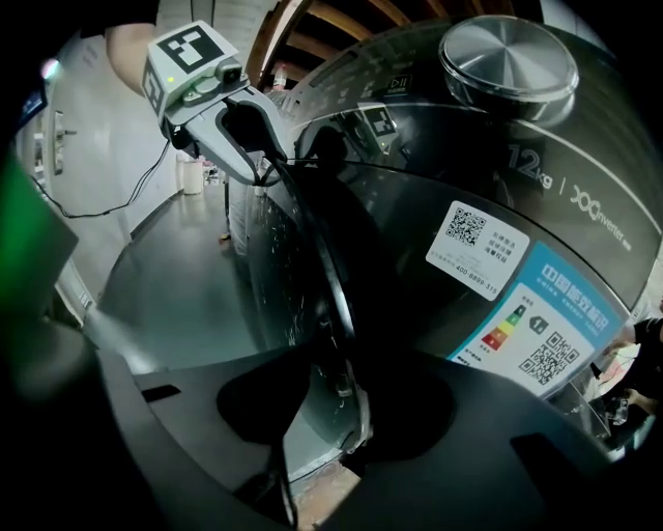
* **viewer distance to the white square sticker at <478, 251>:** 6.0cm
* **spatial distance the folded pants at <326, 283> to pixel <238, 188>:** no folded pants in view
